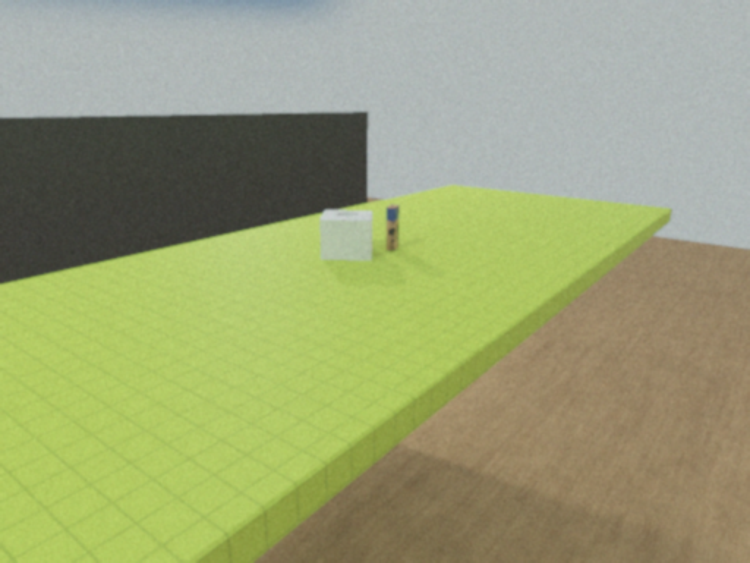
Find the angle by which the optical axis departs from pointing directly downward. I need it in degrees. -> Approx. 72 degrees.
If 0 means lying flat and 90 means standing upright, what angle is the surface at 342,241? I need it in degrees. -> Approx. 90 degrees.
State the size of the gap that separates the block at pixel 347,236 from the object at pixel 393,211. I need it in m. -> Approx. 0.020 m.
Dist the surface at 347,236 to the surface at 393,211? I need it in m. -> Approx. 0.080 m.
